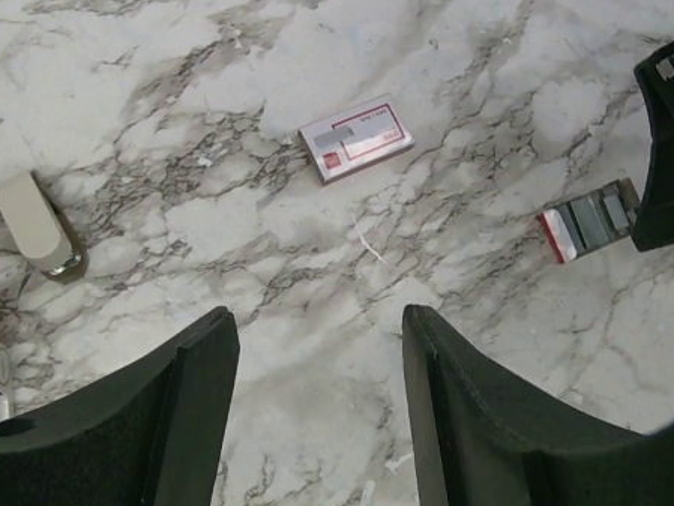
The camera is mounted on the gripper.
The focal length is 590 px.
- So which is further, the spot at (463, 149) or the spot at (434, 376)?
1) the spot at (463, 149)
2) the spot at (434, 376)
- 1) the spot at (463, 149)
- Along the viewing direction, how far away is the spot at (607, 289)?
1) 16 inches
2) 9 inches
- 1) 16 inches
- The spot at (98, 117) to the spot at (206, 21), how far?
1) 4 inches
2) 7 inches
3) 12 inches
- 1) 4 inches
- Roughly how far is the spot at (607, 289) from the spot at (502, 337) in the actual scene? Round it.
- 3 inches
